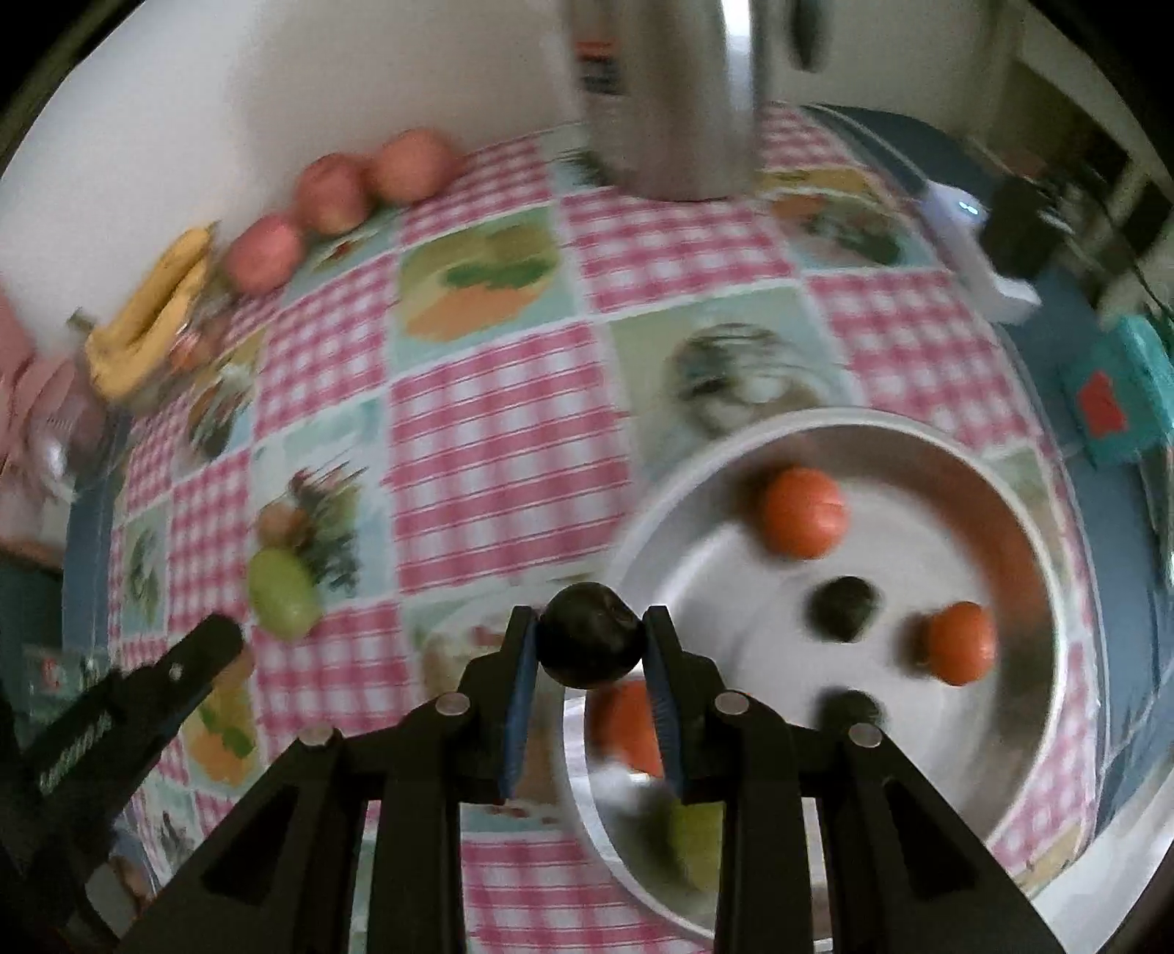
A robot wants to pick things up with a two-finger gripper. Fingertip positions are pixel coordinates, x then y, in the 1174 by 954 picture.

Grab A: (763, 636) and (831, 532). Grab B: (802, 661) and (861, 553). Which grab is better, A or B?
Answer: B

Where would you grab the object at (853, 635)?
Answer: [[792, 638], [883, 582]]

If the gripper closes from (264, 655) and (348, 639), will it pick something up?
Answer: No

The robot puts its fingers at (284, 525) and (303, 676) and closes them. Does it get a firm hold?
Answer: Yes

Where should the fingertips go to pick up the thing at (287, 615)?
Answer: [[291, 650], [305, 540]]

